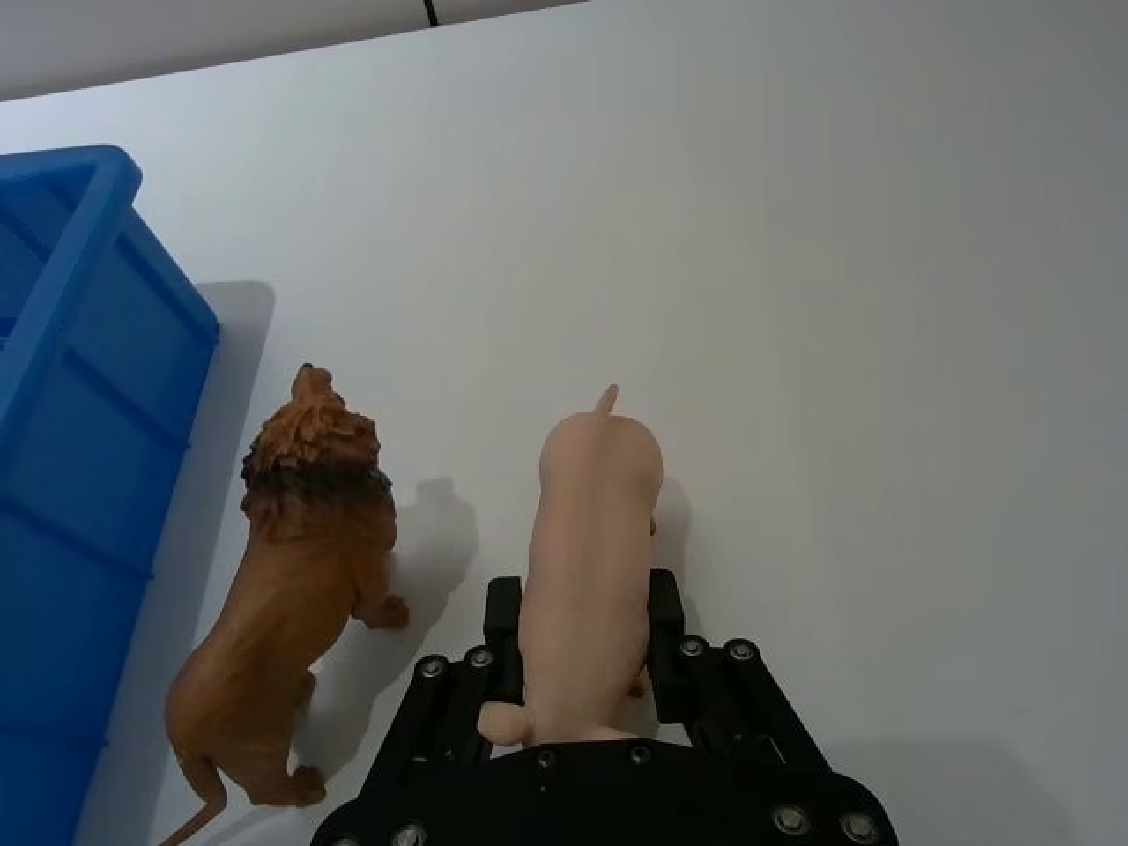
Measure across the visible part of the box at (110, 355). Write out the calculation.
Physical size ≈ 17.3 cm
Edges: (110, 145), (110, 719)
Size in pixels = 719 - 145 = 574 px
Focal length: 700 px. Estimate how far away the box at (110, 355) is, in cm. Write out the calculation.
Distance from the camera = focal length × physical size / size in pixels = 700 × 17.3 / 574 = 21.1 cm
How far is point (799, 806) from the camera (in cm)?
10.1
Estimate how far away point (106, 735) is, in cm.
18.8
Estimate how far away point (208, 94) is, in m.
0.367
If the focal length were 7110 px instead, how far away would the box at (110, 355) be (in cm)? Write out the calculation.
Distance from the camera = focal length × physical size / size in pixels = 7110 × 17.3 / 574 = 214.3 cm
